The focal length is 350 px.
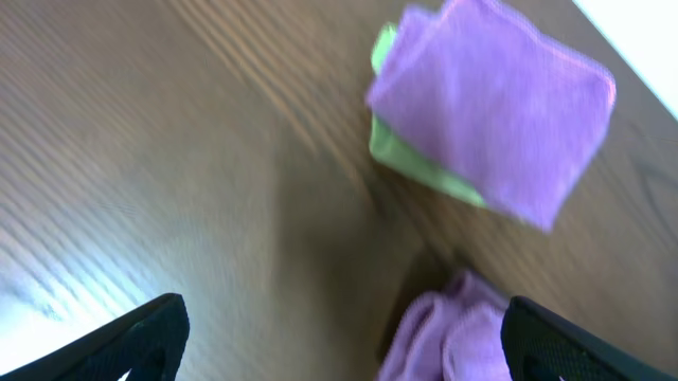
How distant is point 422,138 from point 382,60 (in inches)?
2.51

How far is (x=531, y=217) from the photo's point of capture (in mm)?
248

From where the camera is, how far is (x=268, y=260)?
0.791 feet

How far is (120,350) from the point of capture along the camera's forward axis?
0.225 ft

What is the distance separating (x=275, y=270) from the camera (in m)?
0.241

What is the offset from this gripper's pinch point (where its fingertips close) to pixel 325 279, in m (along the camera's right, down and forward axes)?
(-0.011, 0.031, 0.155)

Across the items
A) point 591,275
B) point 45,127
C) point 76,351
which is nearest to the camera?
point 76,351

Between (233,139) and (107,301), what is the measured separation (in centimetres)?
13.0

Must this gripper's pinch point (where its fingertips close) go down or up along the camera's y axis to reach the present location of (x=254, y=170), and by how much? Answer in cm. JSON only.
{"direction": "up", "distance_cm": 4.8}

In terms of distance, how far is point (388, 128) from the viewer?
25.8cm

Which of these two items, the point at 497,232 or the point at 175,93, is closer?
the point at 175,93

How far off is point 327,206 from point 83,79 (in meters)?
0.185

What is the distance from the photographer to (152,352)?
0.080 meters

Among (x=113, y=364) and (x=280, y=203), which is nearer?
(x=113, y=364)

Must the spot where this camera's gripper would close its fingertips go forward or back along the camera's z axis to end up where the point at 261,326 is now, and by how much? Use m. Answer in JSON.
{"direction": "forward", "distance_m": 0.137}

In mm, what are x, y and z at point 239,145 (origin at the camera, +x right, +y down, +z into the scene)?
(-74, -33, 249)

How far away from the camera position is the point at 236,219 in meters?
0.239

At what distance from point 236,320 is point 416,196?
16.5 cm

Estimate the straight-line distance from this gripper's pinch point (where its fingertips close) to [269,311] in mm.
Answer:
157

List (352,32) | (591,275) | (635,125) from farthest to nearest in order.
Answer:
(635,125)
(591,275)
(352,32)

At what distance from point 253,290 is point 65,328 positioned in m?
0.109

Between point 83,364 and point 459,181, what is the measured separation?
0.256m

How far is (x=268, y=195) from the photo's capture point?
249 millimetres

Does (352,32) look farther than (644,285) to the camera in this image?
No

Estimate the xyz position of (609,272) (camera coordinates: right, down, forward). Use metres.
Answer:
(0.262, 0.080, 0.333)

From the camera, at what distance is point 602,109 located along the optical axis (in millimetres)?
241

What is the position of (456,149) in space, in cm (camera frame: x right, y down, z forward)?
(8.2, -3.0, 24.6)
